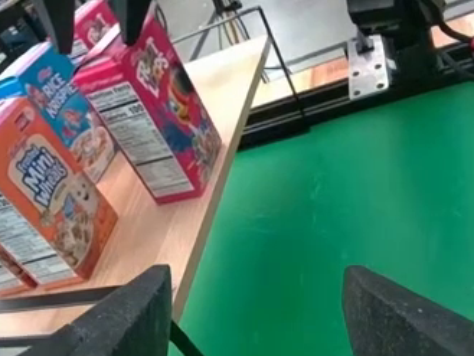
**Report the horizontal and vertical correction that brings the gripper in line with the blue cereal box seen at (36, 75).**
0.171 m left and 0.021 m up.

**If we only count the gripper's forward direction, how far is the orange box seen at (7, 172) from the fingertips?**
0.187 m.

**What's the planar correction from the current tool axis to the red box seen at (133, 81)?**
0.064 m left and 0.027 m up.

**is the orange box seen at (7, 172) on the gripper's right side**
No.

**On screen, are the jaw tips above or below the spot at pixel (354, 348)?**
Above.

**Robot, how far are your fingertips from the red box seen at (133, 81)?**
0.222 m.

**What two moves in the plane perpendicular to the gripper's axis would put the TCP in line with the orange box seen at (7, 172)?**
0.143 m left and 0.027 m down.

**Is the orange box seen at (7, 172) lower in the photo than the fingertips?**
No.

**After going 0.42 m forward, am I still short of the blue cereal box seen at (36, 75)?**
No.

